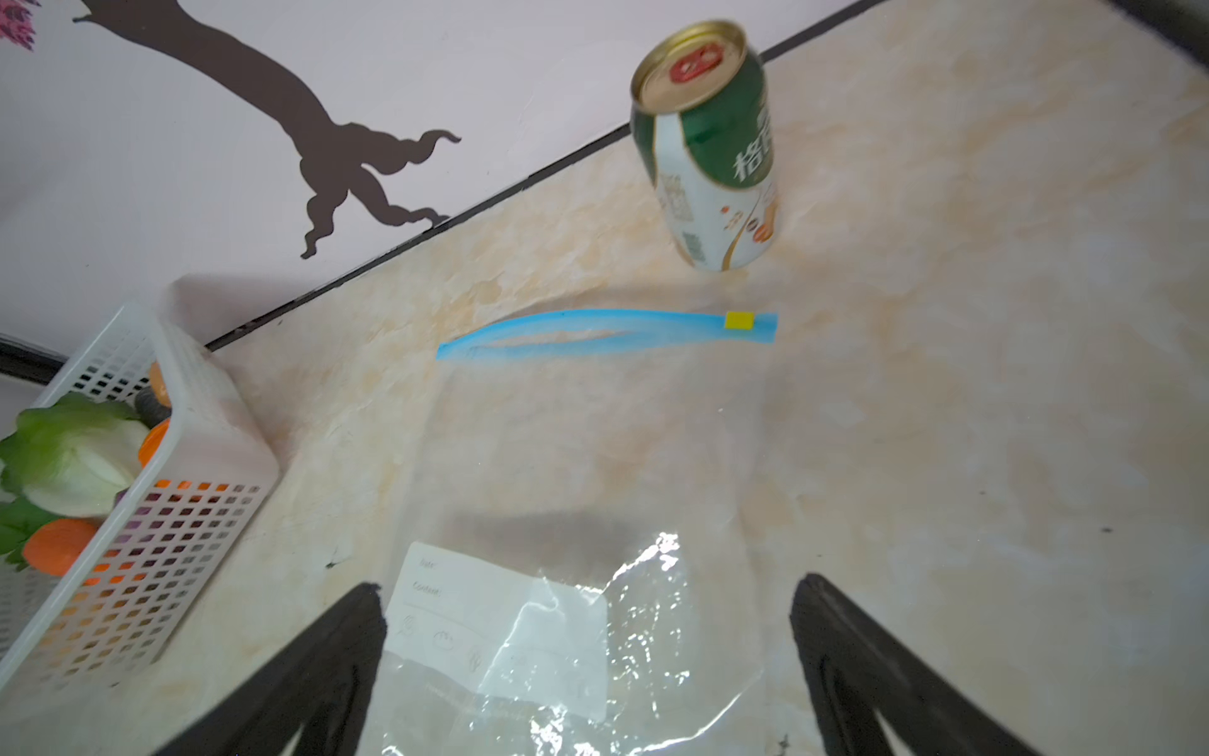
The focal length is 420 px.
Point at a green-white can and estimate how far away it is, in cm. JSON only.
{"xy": [699, 87], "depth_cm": 18.7}
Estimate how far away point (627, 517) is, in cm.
24.0
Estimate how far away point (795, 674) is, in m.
0.181
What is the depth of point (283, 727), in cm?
6.5
